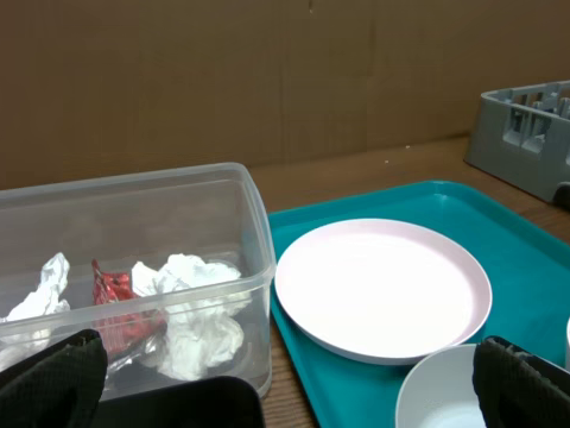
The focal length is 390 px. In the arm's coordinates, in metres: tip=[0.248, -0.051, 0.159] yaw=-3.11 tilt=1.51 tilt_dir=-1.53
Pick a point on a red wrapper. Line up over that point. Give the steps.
Red wrapper: pixel (128, 328)
Going straight down, the gripper lands: below the image
Error right in the image ≈ -0.096 m
Error up in the image ≈ 0.094 m
Image right, in the arm's axes = (cos(yaw), sin(yaw)) = (cos(-3.11), sin(-3.11)) = (-1.000, -0.032)
Image up, in the arm's axes = (-sin(yaw), cos(yaw)) = (0.032, -1.000)
Move = error right × image right + error up × image up = -0.096 × (-1.000, -0.032) + 0.094 × (0.032, -1.000) = (0.099, -0.091) m
New position = tip + move = (0.248, -0.051) + (0.099, -0.091) = (0.347, -0.142) m
Distance to move = √(0.099² + (-0.091)²) = 0.134 m
Lined up before the move (within 0.02 m)? 0.134 ≥ 0.02, so no
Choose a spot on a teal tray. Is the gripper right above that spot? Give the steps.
Teal tray: pixel (545, 277)
Going straight down, the gripper lands: below the image
Error right in the image ≈ 0.236 m
Error up in the image ≈ 0.222 m
Image right, in the arm's axes = (cos(yaw), sin(yaw)) = (cos(-3.11), sin(-3.11)) = (-1.000, -0.032)
Image up, in the arm's axes = (-sin(yaw), cos(yaw)) = (0.032, -1.000)
Move = error right × image right + error up × image up = 0.236 × (-1.000, -0.032) + 0.222 × (0.032, -1.000) = (-0.229, -0.230) m
New position = tip + move = (0.248, -0.051) + (-0.229, -0.230) = (0.019, -0.281) m
Distance to move = √((-0.229)² + (-0.230)²) = 0.325 m
Lined up (within 0.02 m)? 0.325 ≥ 0.02, so no
